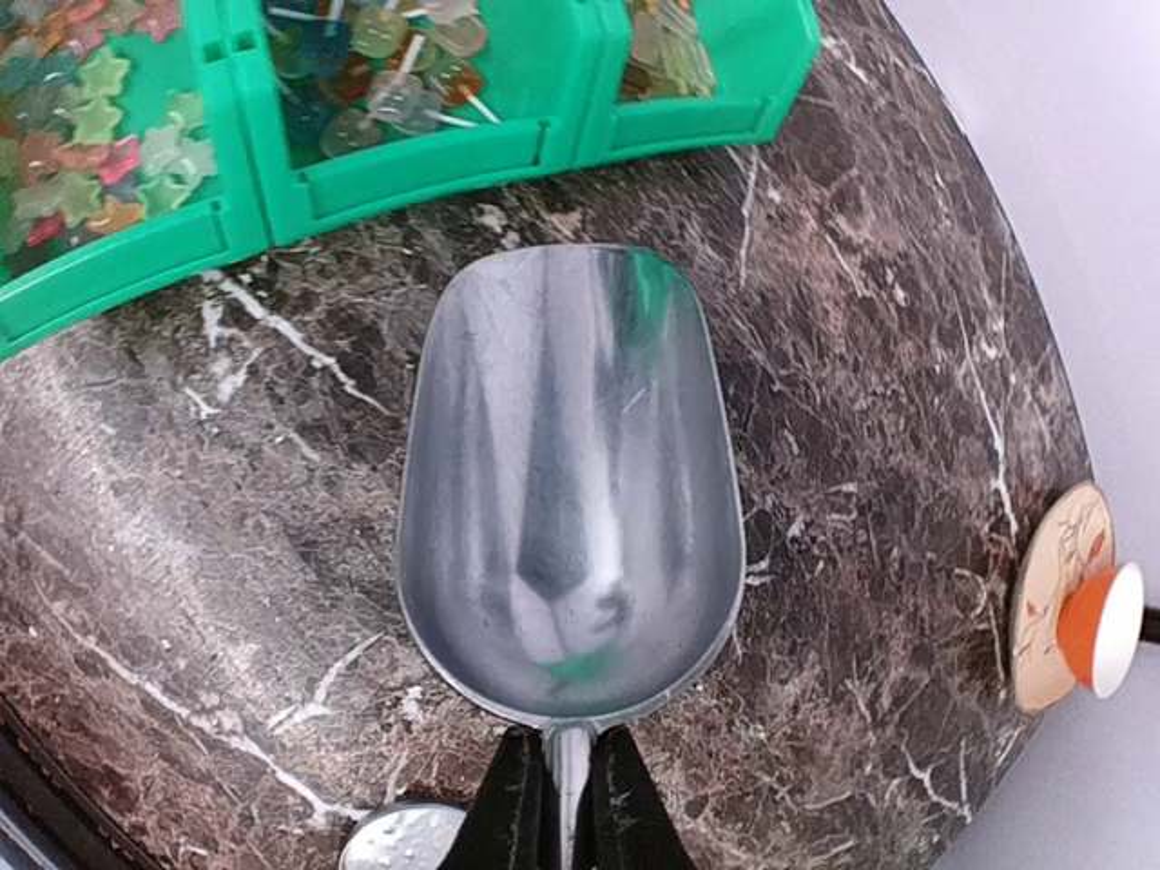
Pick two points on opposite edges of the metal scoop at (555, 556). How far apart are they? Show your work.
Actual size ≈ 5.4 cm
Edges: (400, 565), (742, 547)
Apparent size = √((742 − 400)² + (565 − 547)²) = 342 px
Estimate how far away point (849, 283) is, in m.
0.332
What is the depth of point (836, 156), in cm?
33.1
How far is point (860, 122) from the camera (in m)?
0.338
